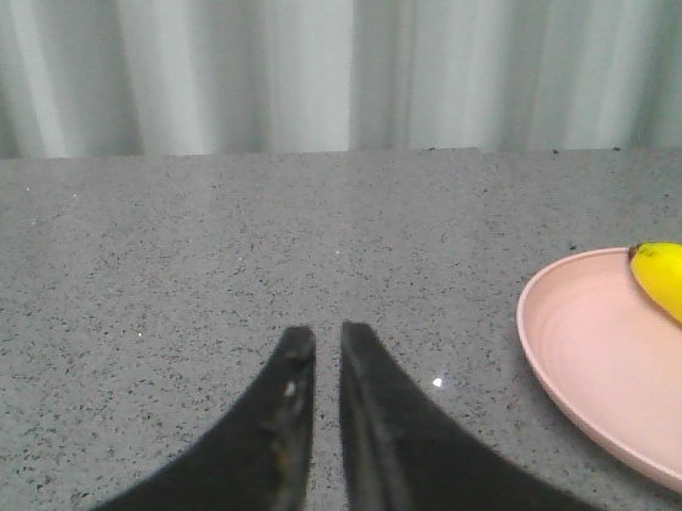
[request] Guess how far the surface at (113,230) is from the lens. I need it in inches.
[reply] 19.2 in.
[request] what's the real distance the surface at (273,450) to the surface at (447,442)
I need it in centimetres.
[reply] 2.1 cm.
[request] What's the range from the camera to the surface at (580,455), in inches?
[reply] 11.9 in.
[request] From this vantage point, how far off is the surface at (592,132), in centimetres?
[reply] 64.6 cm.
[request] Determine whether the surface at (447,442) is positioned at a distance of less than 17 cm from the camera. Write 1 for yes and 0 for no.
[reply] 1
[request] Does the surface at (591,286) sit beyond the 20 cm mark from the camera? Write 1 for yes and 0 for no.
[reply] 1
